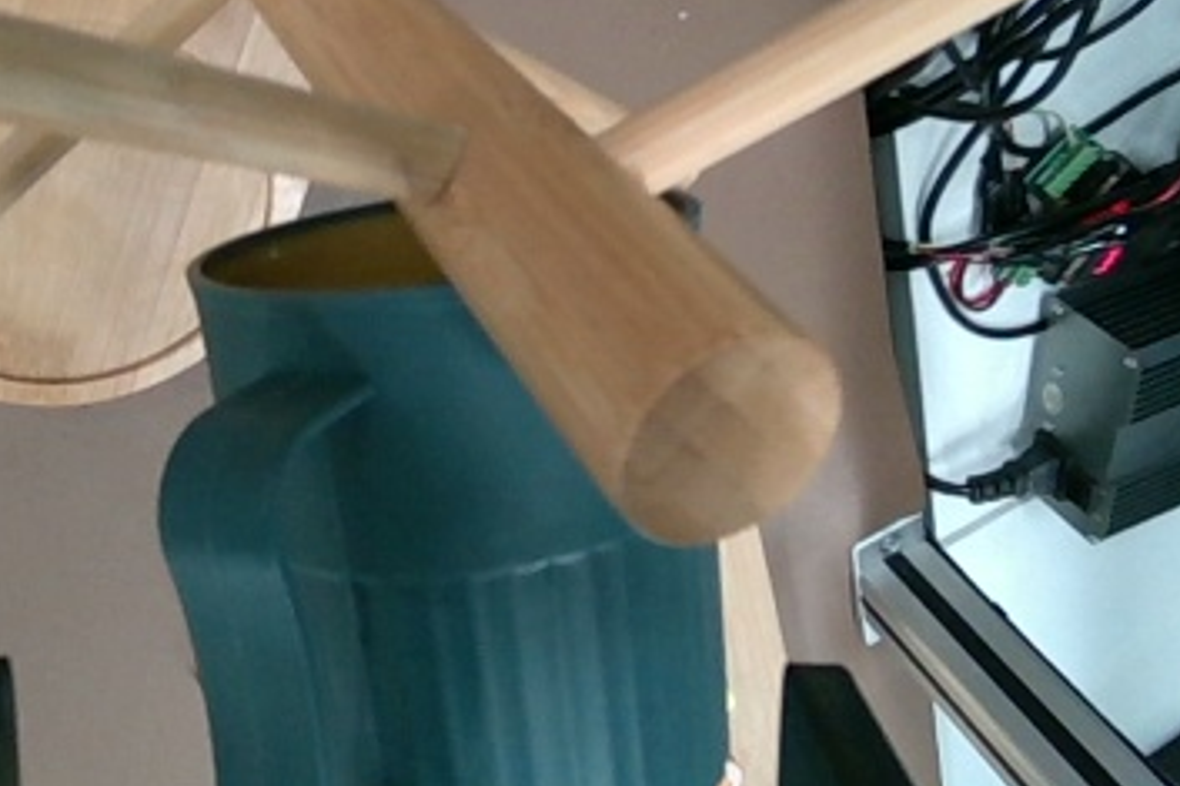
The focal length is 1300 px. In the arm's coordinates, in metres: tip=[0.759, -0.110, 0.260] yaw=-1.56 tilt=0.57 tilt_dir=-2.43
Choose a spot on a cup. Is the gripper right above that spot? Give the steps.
Cup: pixel (462, 683)
Spot straight below the gripper: (353, 642)
Gap right in the picture ≈ 0.013 m
Gap up in the picture ≈ -0.005 m
Picture right, in the arm's axes = (cos(yaw), sin(yaw)) = (cos(-1.56), sin(-1.56)) = (0.011, -1.000)
Picture up, in the arm's axes = (-sin(yaw), cos(yaw)) = (1.000, 0.011)
Move = gap right * picture right + gap up * picture up = 0.013 * (0.011, -1.000) + (-0.005) * (1.000, 0.011) = (-0.005, -0.013) m
Target = tip + move = (0.759, -0.110) + (-0.005, -0.013) = (0.754, -0.123) m
Length of the move = sqrt((-0.005)^2 + (-0.013)^2) = 0.014 m
Lined up (within 0.02 m)? 0.014 < 0.02, so yes
